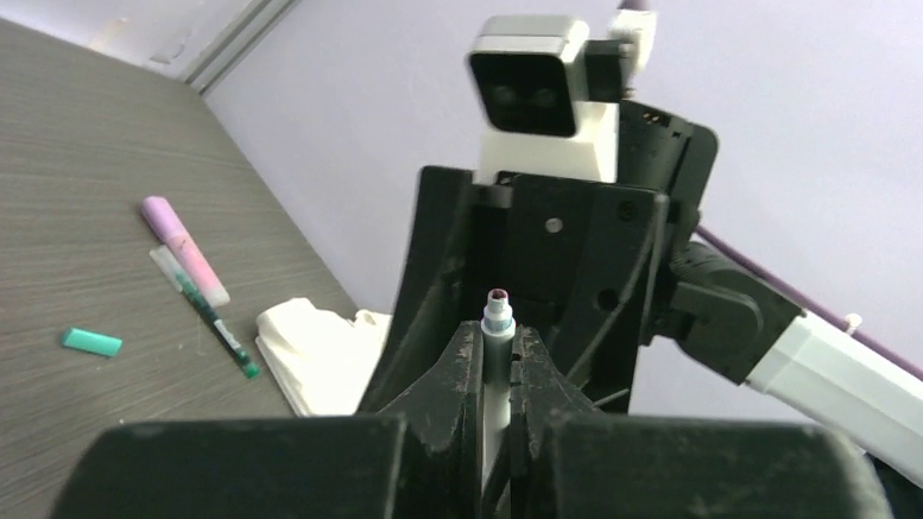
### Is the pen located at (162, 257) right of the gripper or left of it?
Left.

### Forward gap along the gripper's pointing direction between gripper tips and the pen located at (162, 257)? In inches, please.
8.6 inches.

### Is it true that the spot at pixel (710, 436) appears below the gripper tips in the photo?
Yes.

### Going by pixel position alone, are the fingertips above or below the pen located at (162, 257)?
Below.

